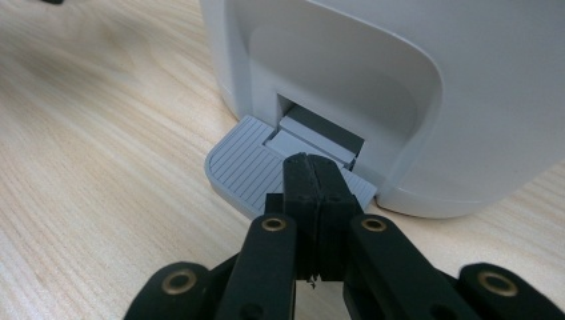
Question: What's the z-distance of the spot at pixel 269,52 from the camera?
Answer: ~97 millimetres

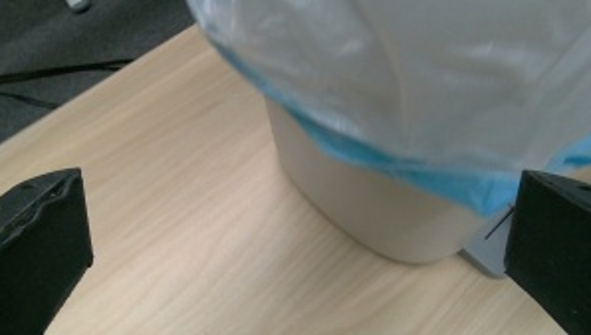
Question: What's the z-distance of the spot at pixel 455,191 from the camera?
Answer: ~165 millimetres

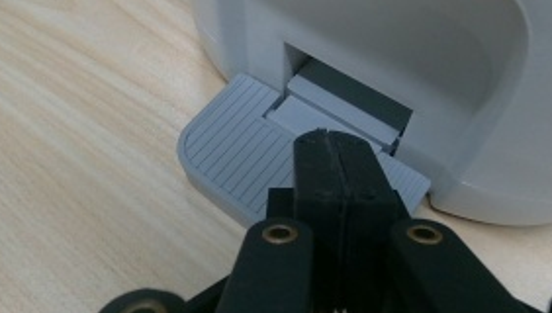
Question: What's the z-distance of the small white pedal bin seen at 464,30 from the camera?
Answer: ~72 millimetres

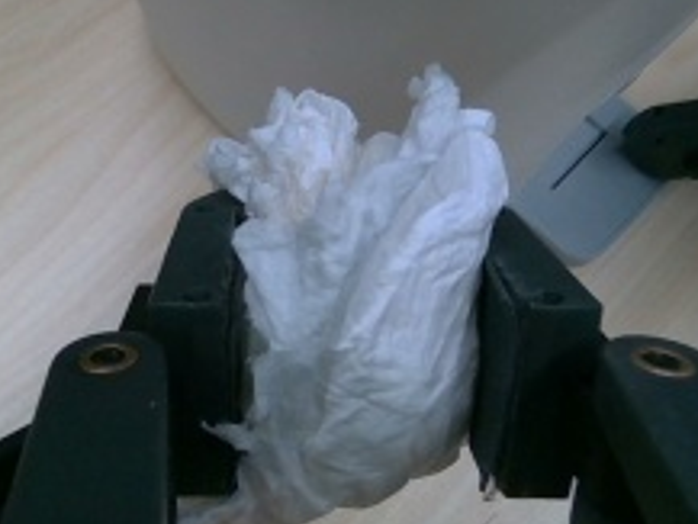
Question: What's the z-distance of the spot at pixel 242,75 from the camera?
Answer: ~214 millimetres

